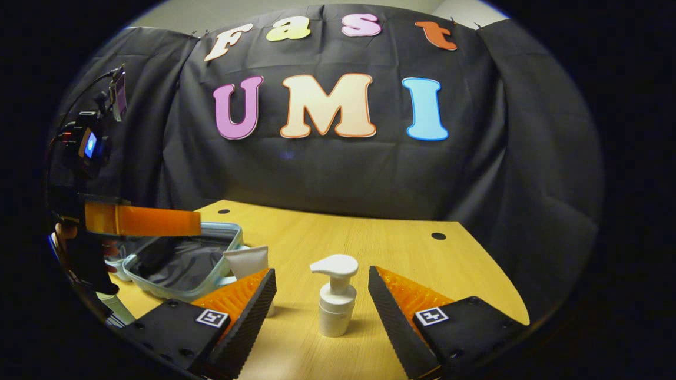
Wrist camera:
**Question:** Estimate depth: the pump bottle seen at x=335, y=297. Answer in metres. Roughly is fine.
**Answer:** 0.20m

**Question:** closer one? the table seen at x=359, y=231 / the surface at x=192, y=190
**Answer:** The table seen at x=359, y=231

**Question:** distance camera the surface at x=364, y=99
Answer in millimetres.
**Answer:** 673mm

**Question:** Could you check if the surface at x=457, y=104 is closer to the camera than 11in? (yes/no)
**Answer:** No

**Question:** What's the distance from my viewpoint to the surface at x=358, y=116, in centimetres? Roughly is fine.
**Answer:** 69cm

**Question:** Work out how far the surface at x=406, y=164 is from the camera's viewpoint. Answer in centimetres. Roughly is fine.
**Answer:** 71cm

